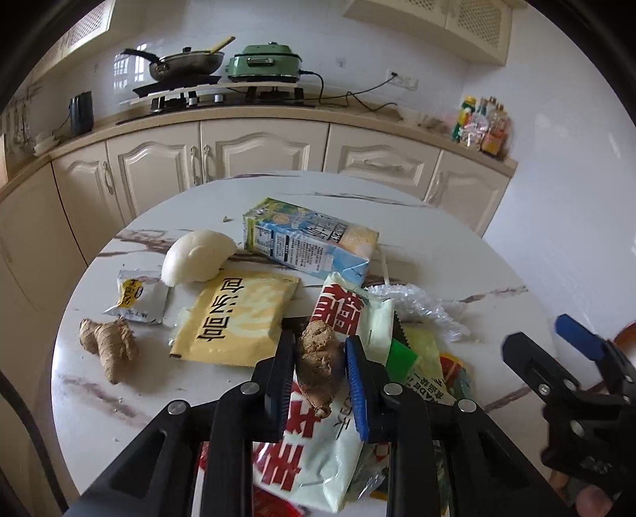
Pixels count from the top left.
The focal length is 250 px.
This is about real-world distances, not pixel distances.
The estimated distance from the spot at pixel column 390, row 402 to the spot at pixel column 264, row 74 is 88.3 centimetres.
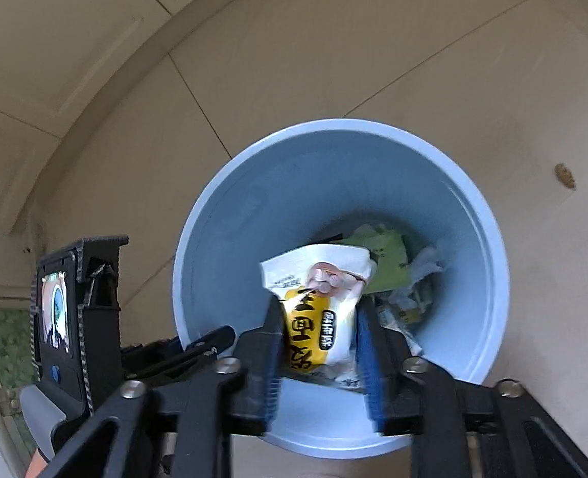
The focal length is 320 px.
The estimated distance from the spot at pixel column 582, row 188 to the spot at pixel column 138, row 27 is 88.4 centimetres.
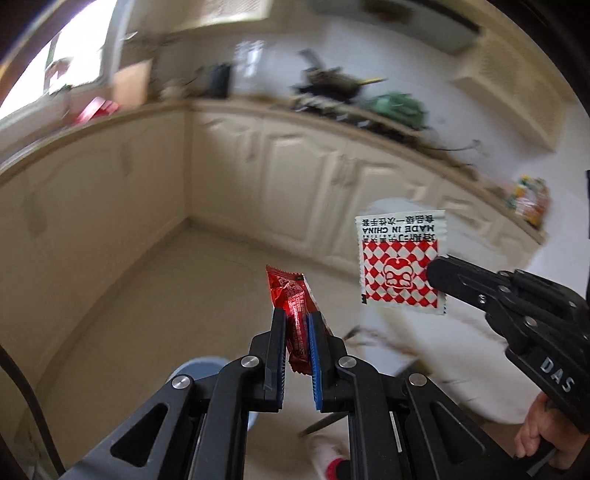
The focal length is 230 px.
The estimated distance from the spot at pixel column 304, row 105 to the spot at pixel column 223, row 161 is 49.3 centimetres.
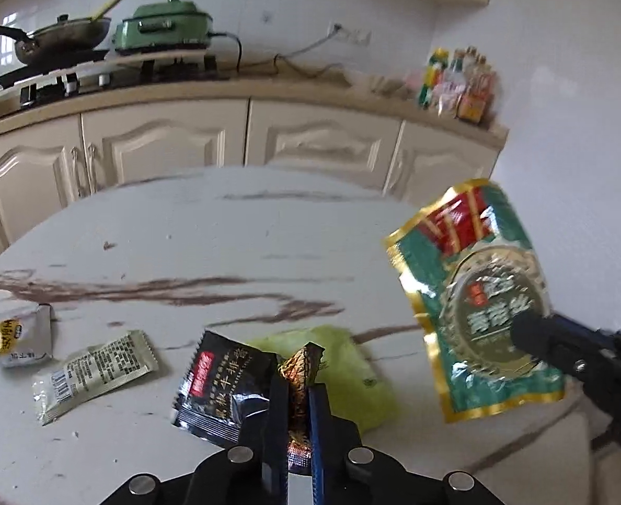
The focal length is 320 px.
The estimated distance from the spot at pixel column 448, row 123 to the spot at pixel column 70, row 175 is 100.0 centimetres.
